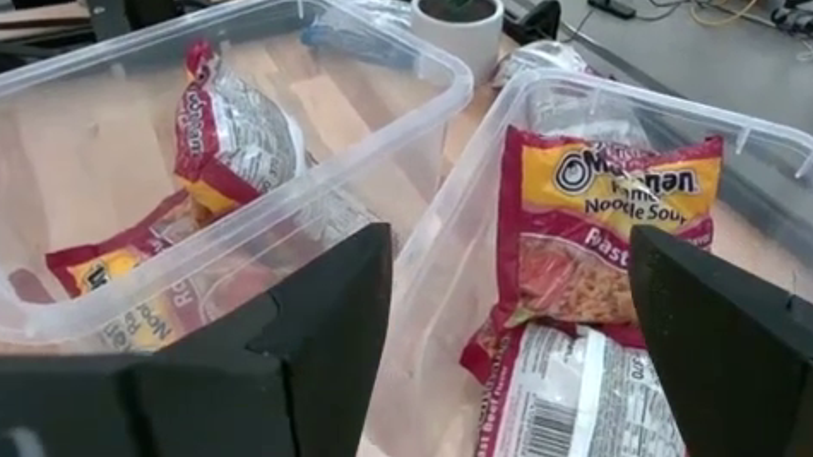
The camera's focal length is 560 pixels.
Looking down from my wrist, is the packet seen at column 574, row 406 off to my left? Yes or no? -> No
Looking at this wrist-camera photo, should the end effector go up or down to be pointed right at the packet seen at column 574, row 406? -> down
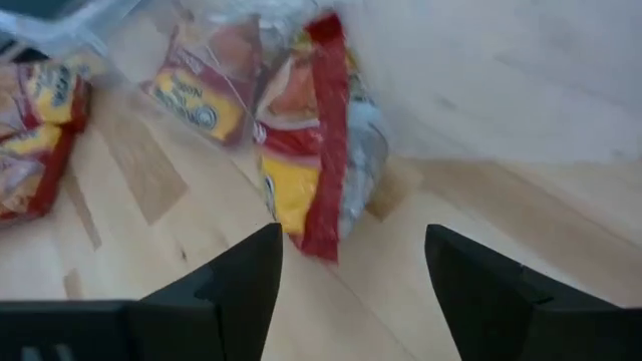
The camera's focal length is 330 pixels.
Looking down from my wrist, is the packet seen at column 34, row 151 off to my left? Yes or no? -> Yes
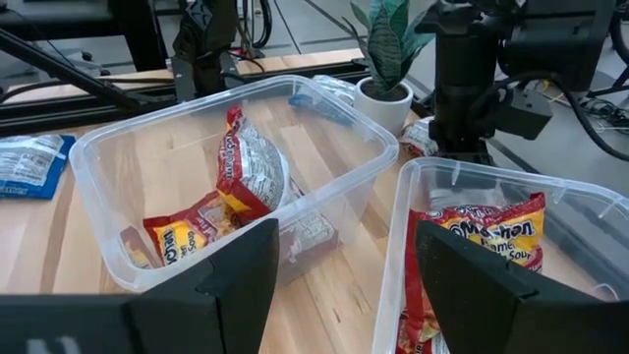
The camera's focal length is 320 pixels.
Looking down from my wrist, is the small potted green plant off to my left? Yes or no? -> No
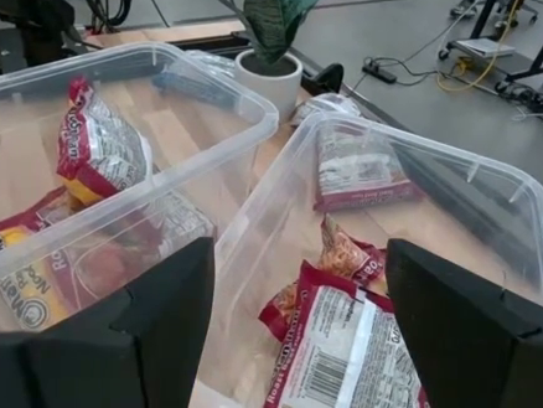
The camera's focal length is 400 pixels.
Looking down from my wrist, is the packet seen at column 346, row 368 off to my left? Yes or no? -> No
